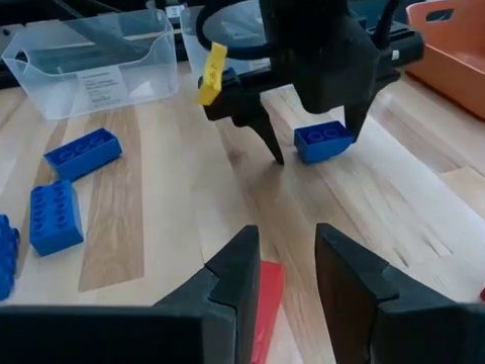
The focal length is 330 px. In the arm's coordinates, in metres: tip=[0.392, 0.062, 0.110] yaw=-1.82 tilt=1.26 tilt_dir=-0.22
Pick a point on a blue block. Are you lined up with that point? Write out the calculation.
Blue block: pixel (92, 151)
Going straight down, the gripper lands: below the picture
Offset right in the picture ≈ -0.174 m
Offset up in the picture ≈ 0.195 m
Picture right, in the arm's axes = (cos(yaw), sin(yaw)) = (cos(-1.82), sin(-1.82)) = (-0.247, -0.969)
Picture up, in the arm's axes = (-sin(yaw), cos(yaw)) = (0.969, -0.247)
Move = offset right × picture right + offset up × picture up = -0.174 × (-0.247, -0.969) + 0.195 × (0.969, -0.247) = (0.232, 0.120) m
Goal = tip + move = (0.392, 0.062) + (0.232, 0.120) = (0.624, 0.182) m
Distance to move = √(0.232² + 0.120²) = 0.261 m
Lined up (within 0.02 m)? 0.261 ≥ 0.02, so no
